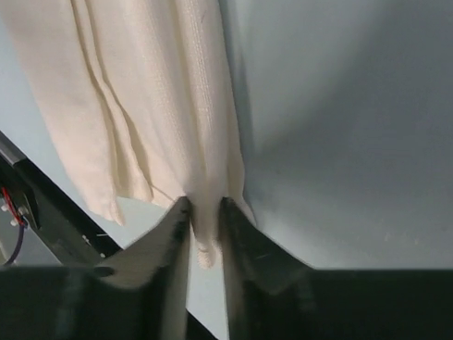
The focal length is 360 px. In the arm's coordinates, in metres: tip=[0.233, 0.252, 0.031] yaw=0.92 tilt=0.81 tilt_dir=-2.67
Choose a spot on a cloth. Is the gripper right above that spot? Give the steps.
Cloth: pixel (113, 18)
Where the gripper would land: (207, 201)
Gap right in the image: about -0.066 m
Gap up in the image: about 0.063 m
Image right, in the arm's axes = (cos(yaw), sin(yaw)) = (cos(0.92), sin(0.92)) = (0.606, 0.796)
Image up, in the arm's axes = (-sin(yaw), cos(yaw)) = (-0.796, 0.606)
Move = gap right * image right + gap up * image up = -0.066 * (0.606, 0.796) + 0.063 * (-0.796, 0.606) = (-0.090, -0.014) m
New position = tip + move = (0.233, 0.252) + (-0.090, -0.014) = (0.143, 0.238) m
Length of the move = sqrt((-0.090)^2 + (-0.014)^2) = 0.091 m
Lined up (within 0.02 m)? 0.091 >= 0.02, so no
